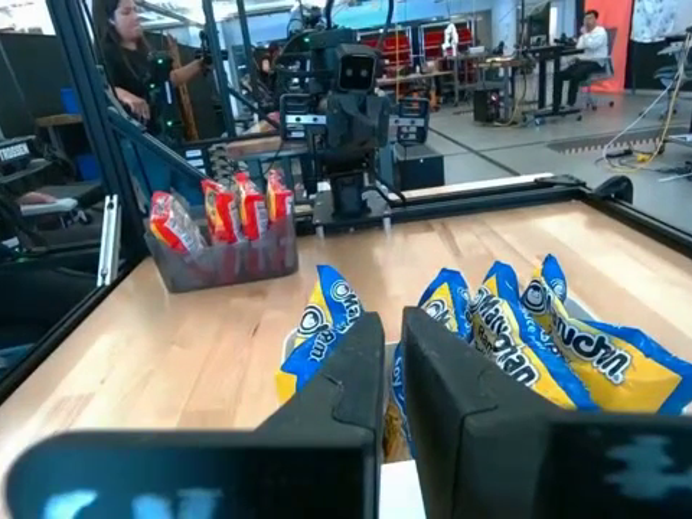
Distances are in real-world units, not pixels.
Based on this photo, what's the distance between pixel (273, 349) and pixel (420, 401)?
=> Roughly 37.7 centimeters.
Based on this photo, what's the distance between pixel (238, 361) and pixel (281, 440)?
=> Roughly 41.7 centimeters.
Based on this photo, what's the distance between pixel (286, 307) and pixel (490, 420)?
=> Roughly 47.2 centimeters.
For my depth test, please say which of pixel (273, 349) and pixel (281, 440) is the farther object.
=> Pixel (273, 349).
